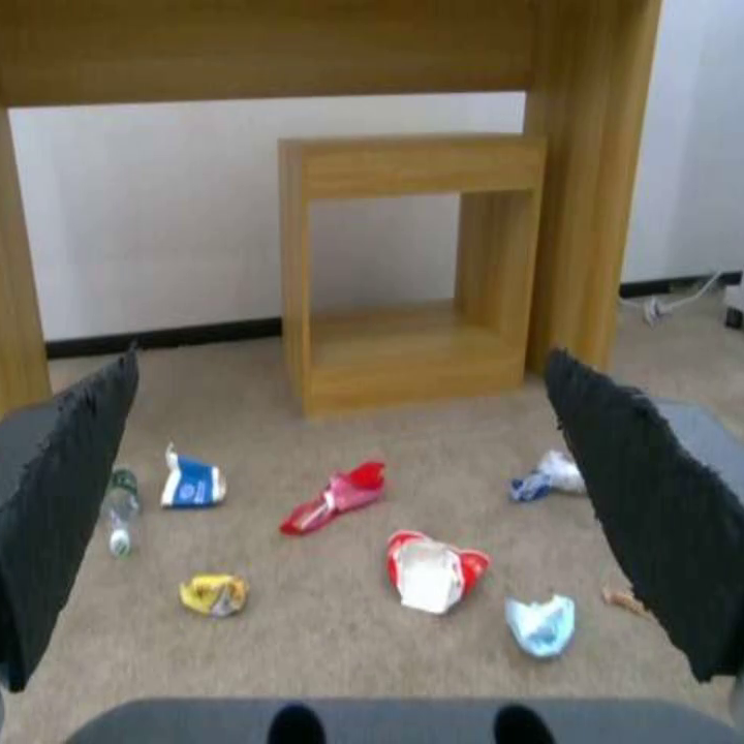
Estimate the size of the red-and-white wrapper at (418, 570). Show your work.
True size: about 12.6 cm
Edges: (387, 561), (471, 587)
Size in pixels = sqrt((471 - 387)^2 + (587 - 561)^2) = 88 px
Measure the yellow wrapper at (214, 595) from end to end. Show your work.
True size: about 10.1 cm
Edges: (180, 595), (246, 595)
Size in pixels = 246 - 180 = 66 px
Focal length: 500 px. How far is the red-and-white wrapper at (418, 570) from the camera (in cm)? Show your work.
Depth = focal length * true size / size in pixels = 500 * 12.6 / 88 = 71.6 cm
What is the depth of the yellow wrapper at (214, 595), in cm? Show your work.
Depth = focal length * true size / size in pixels = 500 * 10.1 / 66 = 76.5 cm
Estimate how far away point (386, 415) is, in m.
1.206
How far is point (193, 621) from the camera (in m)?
0.733
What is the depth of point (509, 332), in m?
1.292
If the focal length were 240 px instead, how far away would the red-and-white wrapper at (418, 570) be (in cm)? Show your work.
Depth = focal length * true size / size in pixels = 240 * 12.6 / 88 = 34.4 cm
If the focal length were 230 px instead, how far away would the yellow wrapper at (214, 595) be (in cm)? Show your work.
Depth = focal length * true size / size in pixels = 230 * 10.1 / 66 = 35.2 cm
